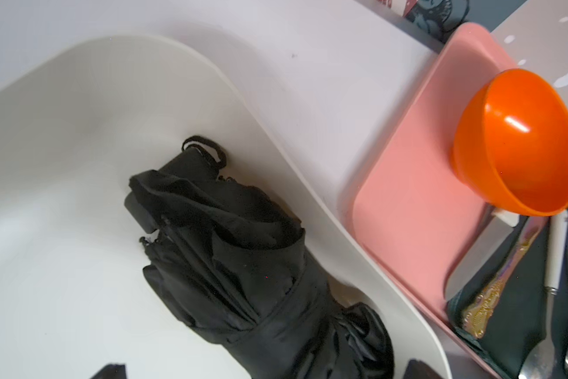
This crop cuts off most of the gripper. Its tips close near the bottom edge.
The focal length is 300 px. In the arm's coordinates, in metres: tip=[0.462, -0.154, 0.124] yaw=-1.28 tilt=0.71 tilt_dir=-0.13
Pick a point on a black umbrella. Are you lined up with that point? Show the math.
Black umbrella: at (234, 274)
Where the gripper would land if it went straight down: (229, 335)
Offset right in the picture ≈ 0.000 m
Offset up in the picture ≈ 0.028 m
Picture right, in the arm's axes = (cos(yaw), sin(yaw)) = (cos(-1.28), sin(-1.28)) = (0.287, -0.958)
Picture up, in the arm's axes = (-sin(yaw), cos(yaw)) = (0.958, 0.287)
Move = offset right * picture right + offset up * picture up = 0.000 * (0.287, -0.958) + 0.028 * (0.958, 0.287) = (0.027, 0.008) m
Target = tip + move = (0.462, -0.154) + (0.027, 0.008) = (0.489, -0.146) m
Length of the move = sqrt(0.027^2 + 0.008^2) = 0.028 m
Lined up (within 0.02 m)? 0.028 >= 0.02, so no
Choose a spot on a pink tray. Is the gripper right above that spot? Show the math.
Pink tray: at (415, 212)
Where the gripper would land if it went straight down: (229, 335)
Offset right in the picture ≈ 0.174 m
Offset up in the picture ≈ 0.073 m
Picture right, in the arm's axes = (cos(yaw), sin(yaw)) = (cos(-1.28), sin(-1.28)) = (0.287, -0.958)
Picture up, in the arm's axes = (-sin(yaw), cos(yaw)) = (0.958, 0.287)
Move = offset right * picture right + offset up * picture up = 0.174 * (0.287, -0.958) + 0.073 * (0.958, 0.287) = (0.120, -0.146) m
Target = tip + move = (0.462, -0.154) + (0.120, -0.146) = (0.582, -0.300) m
Length of the move = sqrt(0.120^2 + (-0.146)^2) = 0.189 m
Lined up (within 0.02 m)? 0.189 >= 0.02, so no
